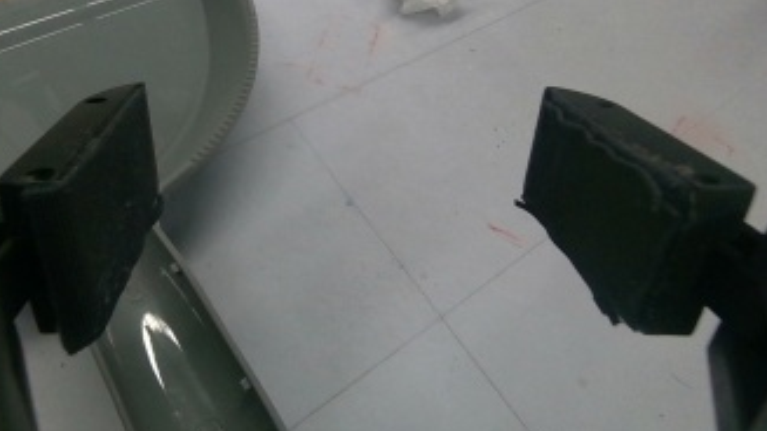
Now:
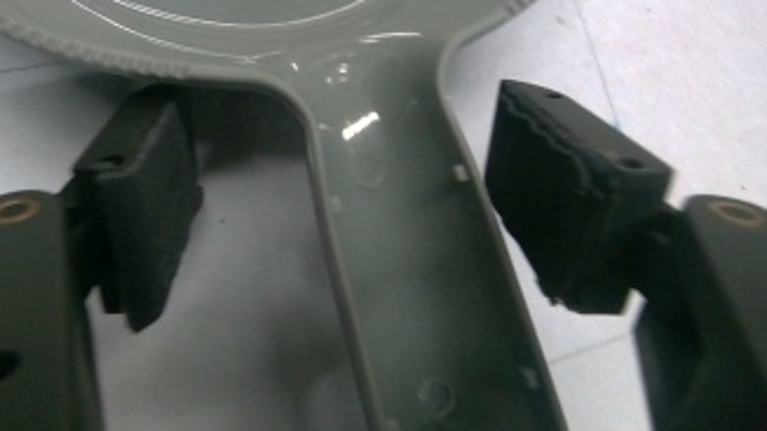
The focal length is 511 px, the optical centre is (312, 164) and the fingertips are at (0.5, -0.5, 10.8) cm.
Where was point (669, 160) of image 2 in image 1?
[396, 212]
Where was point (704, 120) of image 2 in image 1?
[414, 177]
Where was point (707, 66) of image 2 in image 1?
[405, 142]
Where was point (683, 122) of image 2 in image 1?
[399, 184]
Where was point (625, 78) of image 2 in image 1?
[347, 168]
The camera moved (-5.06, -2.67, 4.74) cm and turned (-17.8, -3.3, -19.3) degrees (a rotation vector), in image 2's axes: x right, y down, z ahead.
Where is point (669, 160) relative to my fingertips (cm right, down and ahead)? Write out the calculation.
Same point in image 1: (396, 212)
Lens distortion: small
With the camera's turn undone = (396, 212) rotated by (17.8, 3.3, 19.3) degrees = (433, 85)
Disparity in x = 433 - 669 = -236 px
Pixels from centre = 433 - 312 = 121 px
Depth = (focal length * move right - pixels from centre * move ahead) / disparity = (511 * (-5.06) - 121 * 4.74) / (-236) = (-2585.66 - 573.54) / (-236) = -3159.2 / (-236) = 13.4 cm
Right of the camera = (x - centre x) * depth / focal length = (669 - 312) * 13.4 / 511 = 9.4 cm
Down from the camera = (y - centre y) * depth / focal length = (160 - 164) * 13.4 / 511 = -0.1 cm
From the fingertips = (right, down, depth) - fingertips = (9.4, -0.1, 13.4) - (0.5, -0.5, 10.8) = (8.9, 0.4, 2.6) cm
Between the fingers? no
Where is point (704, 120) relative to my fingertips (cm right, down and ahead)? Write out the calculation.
Same point in image 1: (414, 177)
Lens distortion: small
With the camera's turn undone = (414, 177) rotated by (17.8, 3.3, 19.3) degrees = (465, 57)
Disparity in x = 465 - 704 = -239 px
Pixels from centre = 465 - 312 = 153 px
Depth = (focal length * move right - pixels from centre * move ahead) / disparity = (511 * (-5.06) - 153 * 4.74) / (-239) = (-2585.66 - 725.22) / (-239) = -3310.88 / (-239) = 13.9 cm
Right of the camera = (x - centre x) * depth / focal length = (704 - 312) * 13.9 / 511 = 10.7 cm
Down from the camera = (y - centre y) * depth / focal length = (120 - 164) * 13.9 / 511 = -1.2 cm
From the fingertips = (right, down, depth) - fingertips = (10.7, -1.2, 13.9) - (0.5, -0.5, 10.8) = (10.2, -0.7, 3.1) cm
Between the fingers? no
